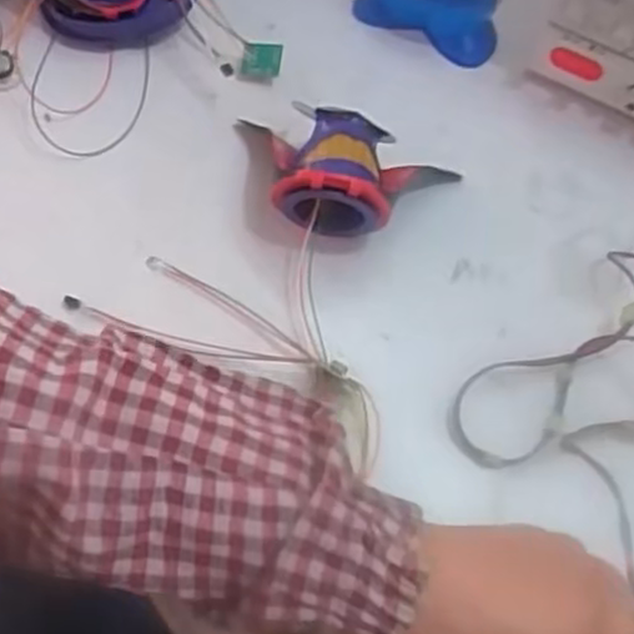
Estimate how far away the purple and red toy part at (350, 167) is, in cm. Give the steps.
Edge pixels: (237, 124), (460, 180)
Physical size ≈ 12.3 cm
Size in the image = √((460 − 237)² + (180 − 124)²) = 230 px
Focal length ≈ 840 px
Distance from the camera = focal length × physical size / size in the image = 840 × 12.3 / 230 = 44.9 cm
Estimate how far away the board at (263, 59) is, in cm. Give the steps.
Edge pixels: (239, 61), (281, 61)
Physical size ≈ 2.6 cm
Size in the image = 281 − 239 = 42 px
Distance from the camera = focal length × physical size / size in the image = 840 × 2.6 / 42 = 52.0 cm
